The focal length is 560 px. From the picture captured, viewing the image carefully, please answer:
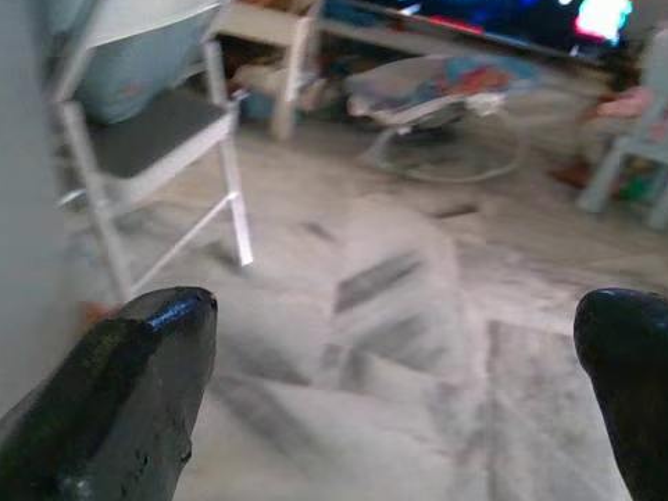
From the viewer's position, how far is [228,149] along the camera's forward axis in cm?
116.8

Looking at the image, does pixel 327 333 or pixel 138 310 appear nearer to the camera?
pixel 138 310

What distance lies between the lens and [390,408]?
1.050m

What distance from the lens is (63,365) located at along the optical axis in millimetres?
67

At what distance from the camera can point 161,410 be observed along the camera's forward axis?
0.076m

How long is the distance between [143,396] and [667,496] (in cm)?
6.9

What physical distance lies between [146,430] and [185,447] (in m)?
0.019

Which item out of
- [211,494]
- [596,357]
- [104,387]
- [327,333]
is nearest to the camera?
[104,387]

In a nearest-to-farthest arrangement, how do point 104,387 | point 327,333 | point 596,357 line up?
point 104,387 < point 596,357 < point 327,333

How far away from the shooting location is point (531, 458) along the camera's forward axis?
1015 mm

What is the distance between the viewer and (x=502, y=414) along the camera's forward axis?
1090 mm

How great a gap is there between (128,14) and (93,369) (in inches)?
30.20

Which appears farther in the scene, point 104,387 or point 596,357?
point 596,357

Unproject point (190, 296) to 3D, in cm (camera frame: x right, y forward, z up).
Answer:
(-2.4, 9.5, -0.8)

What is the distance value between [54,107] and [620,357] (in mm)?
804

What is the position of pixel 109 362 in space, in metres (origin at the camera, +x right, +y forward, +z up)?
(-0.027, 0.067, -0.013)

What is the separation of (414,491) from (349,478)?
0.113 meters

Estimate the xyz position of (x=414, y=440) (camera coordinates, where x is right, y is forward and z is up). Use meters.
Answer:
(0.147, 1.001, -0.345)

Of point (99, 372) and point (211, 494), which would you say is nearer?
point (99, 372)

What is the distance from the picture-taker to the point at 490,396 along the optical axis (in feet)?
3.683

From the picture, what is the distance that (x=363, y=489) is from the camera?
0.906m

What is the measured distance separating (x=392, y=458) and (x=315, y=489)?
150 mm

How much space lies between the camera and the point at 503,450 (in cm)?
101.8
